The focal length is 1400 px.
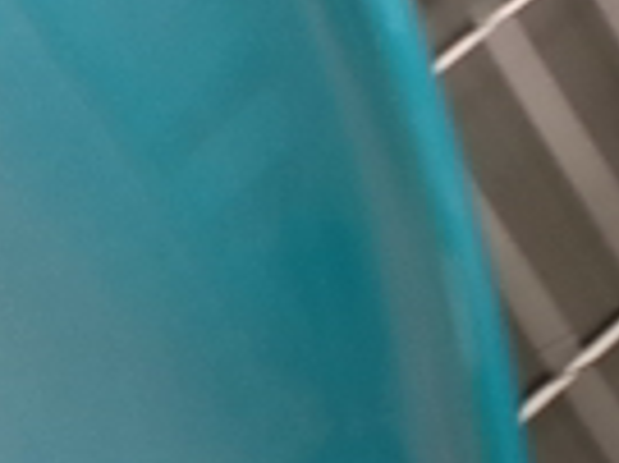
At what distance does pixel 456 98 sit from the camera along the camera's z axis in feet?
1.145

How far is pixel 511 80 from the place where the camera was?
352 millimetres

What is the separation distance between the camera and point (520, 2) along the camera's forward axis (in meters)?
0.348

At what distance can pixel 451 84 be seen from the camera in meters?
0.348

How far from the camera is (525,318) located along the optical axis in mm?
358

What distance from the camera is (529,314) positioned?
1.177 ft

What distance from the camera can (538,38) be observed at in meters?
0.352

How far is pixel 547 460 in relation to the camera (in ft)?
1.188
